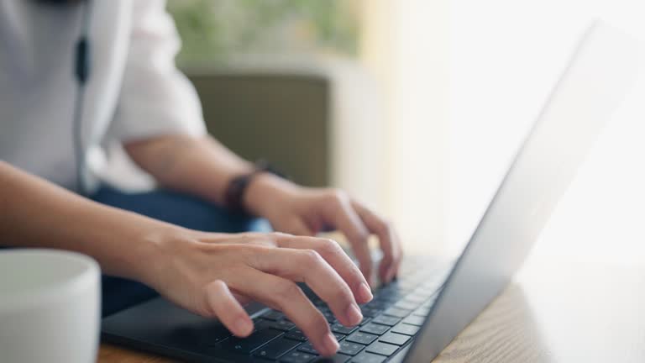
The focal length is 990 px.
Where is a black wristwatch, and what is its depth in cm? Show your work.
Pixel: (243, 185)
Endpoints: (226, 206), (270, 164)
Size in the image = √((270 − 226)² + (206 − 164)²) = 61 px
True size ≈ 6.5 cm
Distance = focal length × true size ÷ size in the image = 990 × 6.5 ÷ 61 = 105.5 cm
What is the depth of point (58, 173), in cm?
112.0
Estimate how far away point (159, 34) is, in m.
1.242
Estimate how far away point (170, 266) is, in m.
0.758
